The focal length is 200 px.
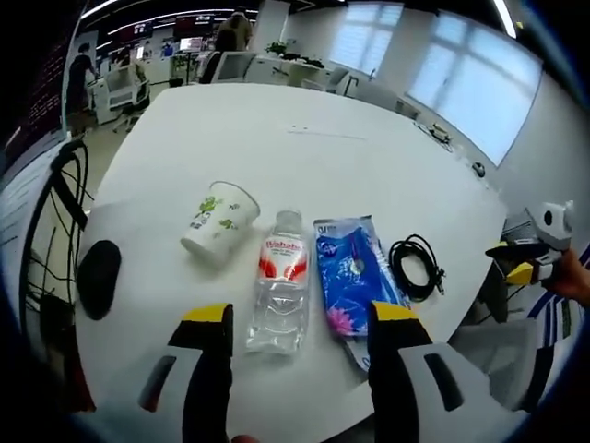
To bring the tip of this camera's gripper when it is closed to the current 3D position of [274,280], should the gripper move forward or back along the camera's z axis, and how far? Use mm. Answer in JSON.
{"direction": "forward", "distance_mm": 39}

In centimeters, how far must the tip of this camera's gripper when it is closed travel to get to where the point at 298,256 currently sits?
6.0

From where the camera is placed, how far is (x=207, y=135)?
1.240ft

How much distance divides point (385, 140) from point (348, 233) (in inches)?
22.49

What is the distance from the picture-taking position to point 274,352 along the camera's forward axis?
5.89 inches

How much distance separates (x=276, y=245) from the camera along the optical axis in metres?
0.185

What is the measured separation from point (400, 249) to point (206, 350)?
296mm

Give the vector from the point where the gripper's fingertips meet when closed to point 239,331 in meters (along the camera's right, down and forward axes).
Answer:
(-0.060, 0.063, 0.043)

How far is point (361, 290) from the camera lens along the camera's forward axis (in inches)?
7.94

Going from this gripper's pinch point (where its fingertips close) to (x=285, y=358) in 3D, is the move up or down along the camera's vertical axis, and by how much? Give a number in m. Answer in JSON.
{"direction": "down", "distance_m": 0.090}

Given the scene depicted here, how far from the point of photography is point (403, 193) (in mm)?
422

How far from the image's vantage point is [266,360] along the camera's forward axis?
0.508 feet

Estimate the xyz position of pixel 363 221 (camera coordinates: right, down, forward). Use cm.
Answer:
(9.3, 0.3, 28.1)

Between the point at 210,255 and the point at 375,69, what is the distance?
366.7 centimetres

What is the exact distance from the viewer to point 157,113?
414mm

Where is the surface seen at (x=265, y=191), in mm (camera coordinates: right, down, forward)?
(-58, -45, 304)

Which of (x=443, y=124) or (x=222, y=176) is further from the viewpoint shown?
(x=443, y=124)

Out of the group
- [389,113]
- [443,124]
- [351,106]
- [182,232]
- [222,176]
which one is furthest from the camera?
[443,124]

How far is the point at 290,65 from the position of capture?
2604 millimetres

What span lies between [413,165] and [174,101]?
0.871 m

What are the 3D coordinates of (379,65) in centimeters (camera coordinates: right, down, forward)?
(131.4, -258.4, 232.4)

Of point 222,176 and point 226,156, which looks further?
point 226,156

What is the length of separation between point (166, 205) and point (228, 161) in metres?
0.142

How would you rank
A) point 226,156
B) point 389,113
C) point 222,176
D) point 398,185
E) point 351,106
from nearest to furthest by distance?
point 222,176
point 226,156
point 398,185
point 351,106
point 389,113

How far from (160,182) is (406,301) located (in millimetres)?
421

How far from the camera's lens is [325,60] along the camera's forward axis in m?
3.248

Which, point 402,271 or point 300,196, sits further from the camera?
point 300,196
